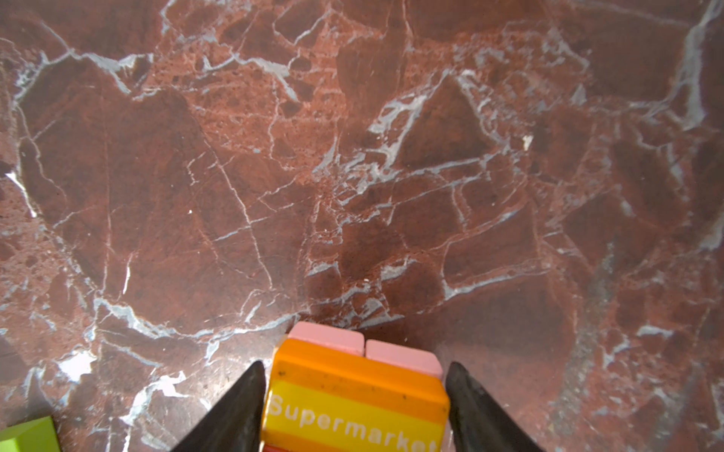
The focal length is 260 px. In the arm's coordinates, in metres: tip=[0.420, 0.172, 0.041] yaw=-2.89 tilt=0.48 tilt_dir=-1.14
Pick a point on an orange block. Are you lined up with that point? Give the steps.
Orange block: at (354, 406)
Going straight down, the gripper lands at: (349, 373)
Gap right in the picture ≈ 0.002 m
Gap up in the picture ≈ -0.003 m
Picture right, in the arm's axes = (cos(yaw), sin(yaw)) = (cos(-2.89), sin(-2.89)) = (-0.969, -0.249)
Picture up, in the arm's axes = (-sin(yaw), cos(yaw)) = (0.249, -0.969)
Move = gap right * picture right + gap up * picture up = 0.002 * (-0.969, -0.249) + (-0.003) * (0.249, -0.969) = (-0.003, 0.002) m
New position = tip + move = (0.420, 0.172) + (-0.003, 0.002) = (0.417, 0.174) m
Length of the move = sqrt((-0.003)^2 + 0.002^2) = 0.004 m
Lined up (within 0.02 m)? 0.004 < 0.02, so yes
